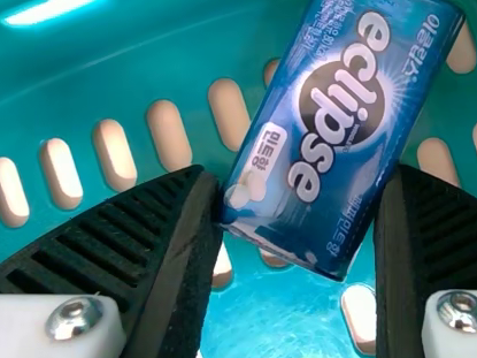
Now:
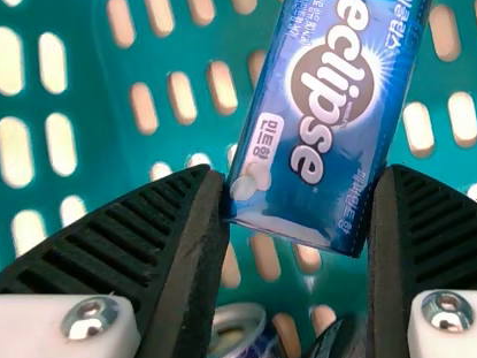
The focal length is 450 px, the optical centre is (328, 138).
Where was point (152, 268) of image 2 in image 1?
on the gripper
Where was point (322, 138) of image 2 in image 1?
moved
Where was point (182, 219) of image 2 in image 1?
on the gripper
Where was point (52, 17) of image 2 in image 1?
out of view
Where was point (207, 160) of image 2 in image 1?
out of view
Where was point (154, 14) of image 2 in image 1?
[0, 197]
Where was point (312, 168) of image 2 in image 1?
moved
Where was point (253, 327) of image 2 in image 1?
out of view
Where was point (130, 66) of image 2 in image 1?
out of view
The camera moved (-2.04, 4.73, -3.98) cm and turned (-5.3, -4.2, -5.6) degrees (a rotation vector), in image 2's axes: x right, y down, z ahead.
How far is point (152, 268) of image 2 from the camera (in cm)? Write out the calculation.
Match in image 1: it moves with the camera, so can't triangulate
Depth by eye ≈ 8.4 cm
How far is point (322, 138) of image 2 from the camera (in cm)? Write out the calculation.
Match in image 1: it moved, so can't triangulate
Depth by eye ≈ 11.7 cm
